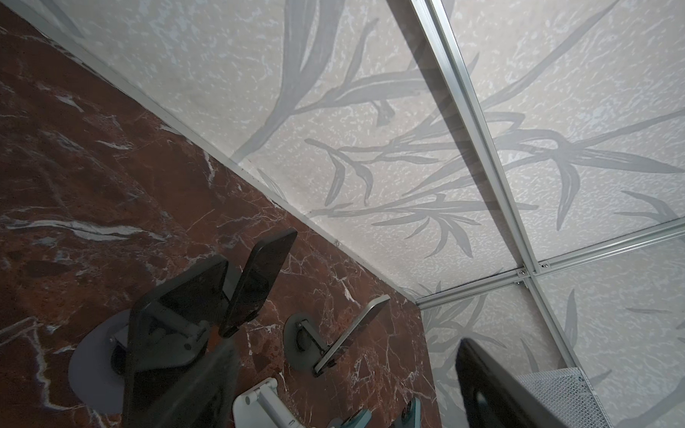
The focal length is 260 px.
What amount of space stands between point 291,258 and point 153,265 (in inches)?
9.04

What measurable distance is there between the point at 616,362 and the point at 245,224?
91.2 cm

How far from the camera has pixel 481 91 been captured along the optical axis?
1.352 feet

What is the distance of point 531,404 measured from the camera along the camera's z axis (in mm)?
63

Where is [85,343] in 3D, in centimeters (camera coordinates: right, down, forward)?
(-23.9, 11.2, 24.4)

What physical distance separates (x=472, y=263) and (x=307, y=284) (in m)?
0.565

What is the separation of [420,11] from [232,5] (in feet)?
0.787

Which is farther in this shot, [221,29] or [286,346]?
[286,346]

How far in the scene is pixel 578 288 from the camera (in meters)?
0.722

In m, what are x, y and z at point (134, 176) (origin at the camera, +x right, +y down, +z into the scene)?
(-0.268, -0.046, 0.333)

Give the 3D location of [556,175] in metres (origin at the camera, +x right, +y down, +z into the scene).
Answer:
(0.465, -0.079, 0.544)

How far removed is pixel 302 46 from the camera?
36.4 cm

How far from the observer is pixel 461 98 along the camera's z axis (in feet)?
1.237

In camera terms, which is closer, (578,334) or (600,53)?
(600,53)

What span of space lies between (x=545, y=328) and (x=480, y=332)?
0.174 m

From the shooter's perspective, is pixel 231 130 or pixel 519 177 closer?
pixel 231 130

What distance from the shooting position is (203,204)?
0.397 metres

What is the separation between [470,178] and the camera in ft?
1.807

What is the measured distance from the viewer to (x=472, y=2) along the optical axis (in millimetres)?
328

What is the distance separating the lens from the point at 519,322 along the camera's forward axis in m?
0.776

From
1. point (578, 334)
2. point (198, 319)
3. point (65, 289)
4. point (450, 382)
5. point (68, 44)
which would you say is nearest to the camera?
point (198, 319)

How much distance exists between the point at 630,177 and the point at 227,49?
835 millimetres

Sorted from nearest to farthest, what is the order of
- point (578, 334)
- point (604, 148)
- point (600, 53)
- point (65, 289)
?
point (65, 289) < point (600, 53) < point (604, 148) < point (578, 334)
